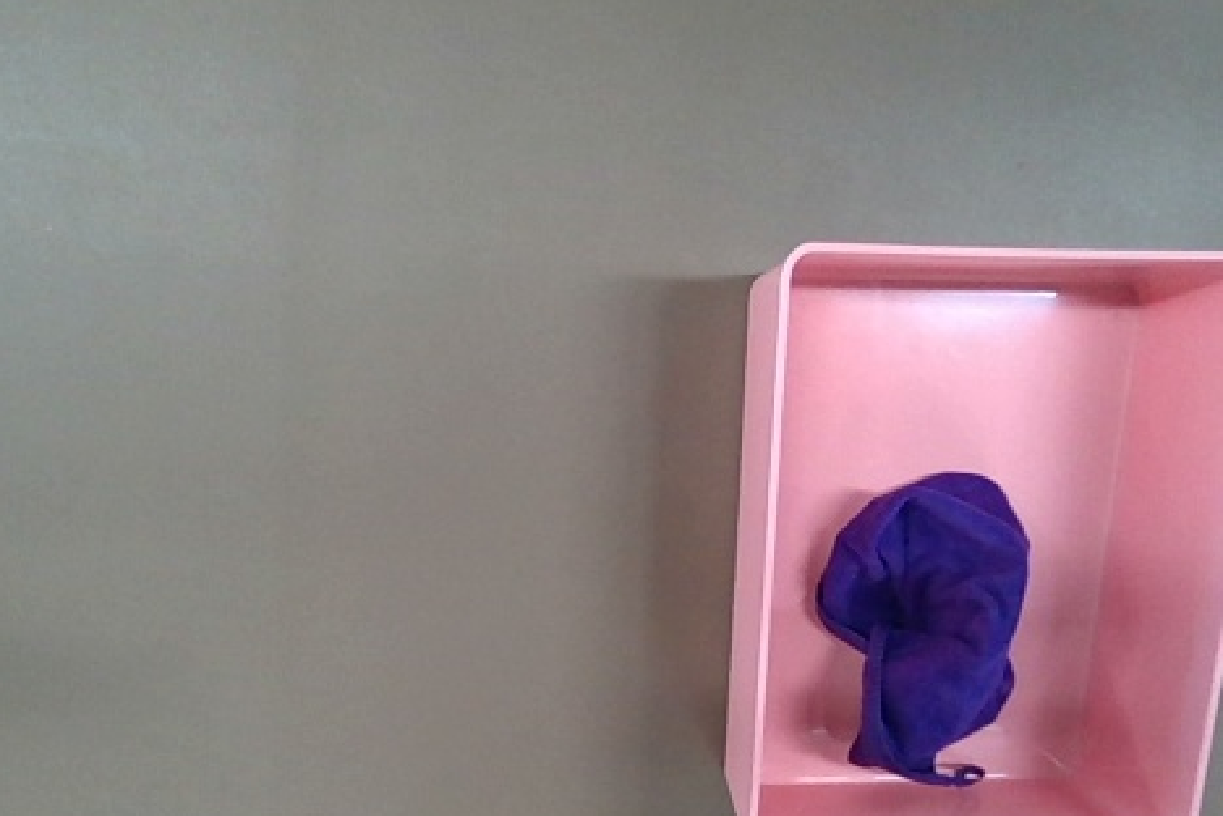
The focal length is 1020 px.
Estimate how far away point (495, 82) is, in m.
0.518
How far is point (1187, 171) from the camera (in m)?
0.545
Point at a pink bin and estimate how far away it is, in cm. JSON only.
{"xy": [1096, 380], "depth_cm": 57.0}
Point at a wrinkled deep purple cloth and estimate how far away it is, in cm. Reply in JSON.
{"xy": [929, 568], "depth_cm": 54.5}
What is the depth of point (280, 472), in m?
0.559
